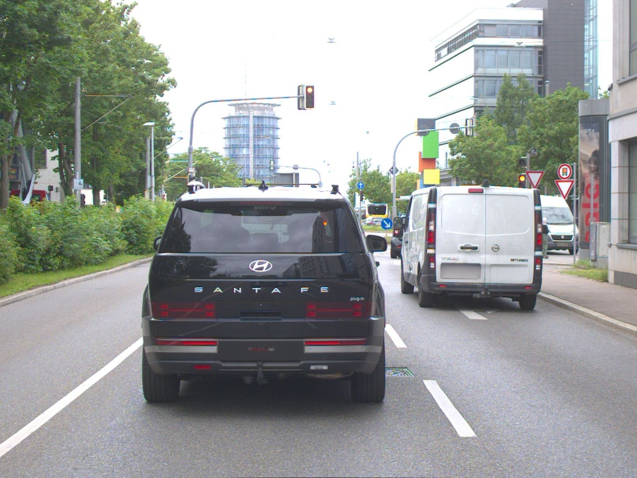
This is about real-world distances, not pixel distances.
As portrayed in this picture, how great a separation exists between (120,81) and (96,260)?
3432 centimetres

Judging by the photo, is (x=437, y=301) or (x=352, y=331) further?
(x=437, y=301)

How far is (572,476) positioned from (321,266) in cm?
240

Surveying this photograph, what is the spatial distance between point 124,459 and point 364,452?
5.20ft

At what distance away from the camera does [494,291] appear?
2060 centimetres

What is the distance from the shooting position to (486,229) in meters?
20.7

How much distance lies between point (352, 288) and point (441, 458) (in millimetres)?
1499

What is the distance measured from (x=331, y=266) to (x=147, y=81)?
6403 centimetres

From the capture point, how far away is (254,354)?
9661 mm

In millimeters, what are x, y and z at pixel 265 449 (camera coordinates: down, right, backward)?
(1364, -346, -8934)

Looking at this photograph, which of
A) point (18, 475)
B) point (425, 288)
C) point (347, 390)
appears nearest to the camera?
point (18, 475)

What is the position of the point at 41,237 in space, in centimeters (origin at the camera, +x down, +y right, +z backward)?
(-3, -573, -2823)

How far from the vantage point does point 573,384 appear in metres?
12.4

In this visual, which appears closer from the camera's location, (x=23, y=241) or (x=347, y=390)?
(x=347, y=390)

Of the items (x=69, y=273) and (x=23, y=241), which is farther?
(x=69, y=273)

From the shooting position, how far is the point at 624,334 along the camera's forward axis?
17748 millimetres

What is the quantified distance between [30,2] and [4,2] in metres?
6.90

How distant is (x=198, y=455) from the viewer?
8670mm

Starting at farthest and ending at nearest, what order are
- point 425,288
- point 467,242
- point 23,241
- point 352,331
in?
point 23,241, point 425,288, point 467,242, point 352,331

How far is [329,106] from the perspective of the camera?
5377 cm

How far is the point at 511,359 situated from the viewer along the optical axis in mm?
14525

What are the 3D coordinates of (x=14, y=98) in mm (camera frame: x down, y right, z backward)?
(-4875, -10652, -47824)

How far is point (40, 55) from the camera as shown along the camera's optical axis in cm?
4768
